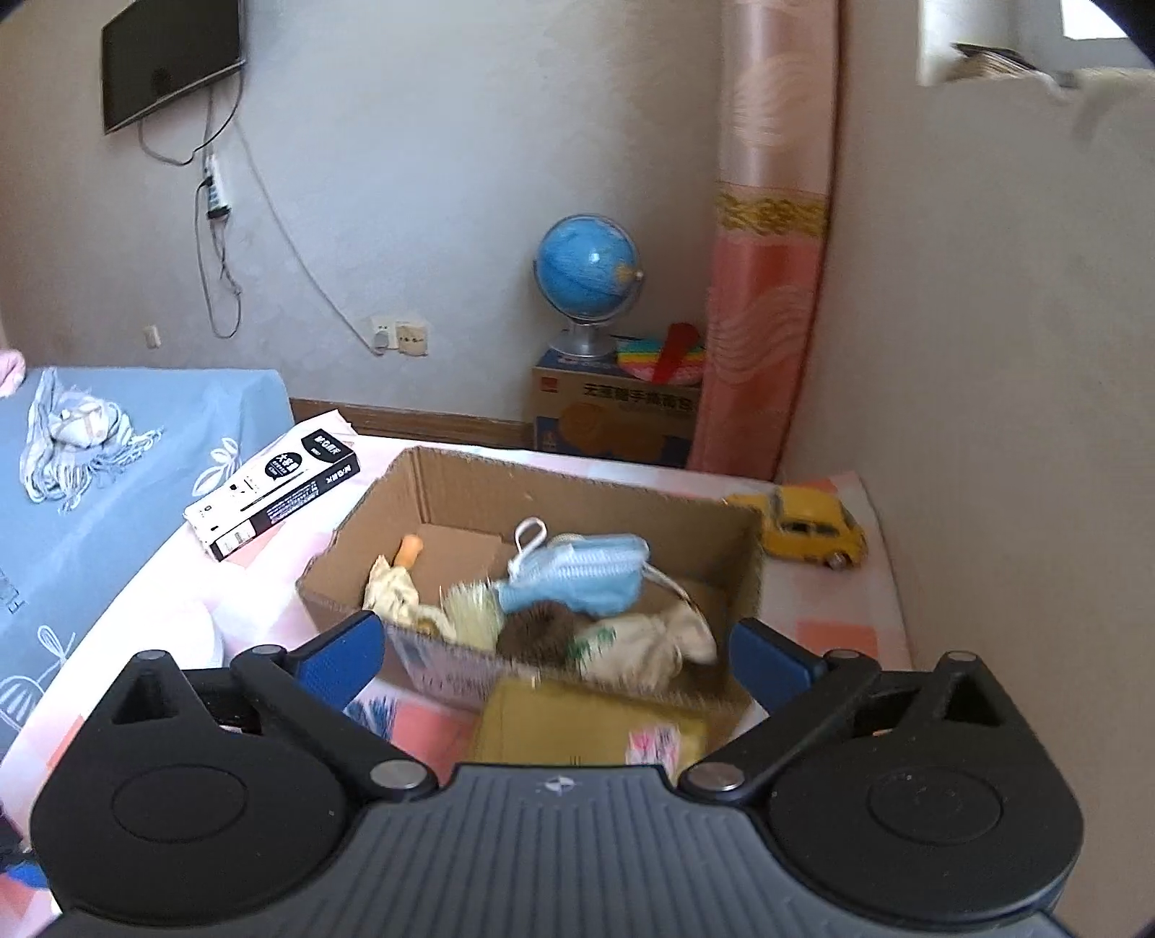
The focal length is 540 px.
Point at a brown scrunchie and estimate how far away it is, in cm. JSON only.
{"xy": [538, 632], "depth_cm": 28.5}
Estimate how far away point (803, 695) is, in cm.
7.5
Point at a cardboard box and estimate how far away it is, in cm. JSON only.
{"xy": [434, 498], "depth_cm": 36.4}
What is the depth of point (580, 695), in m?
0.216
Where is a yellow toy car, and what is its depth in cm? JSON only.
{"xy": [809, 535], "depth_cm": 34.4}
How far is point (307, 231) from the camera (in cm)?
117.1
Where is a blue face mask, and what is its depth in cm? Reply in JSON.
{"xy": [578, 574], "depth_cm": 29.4}
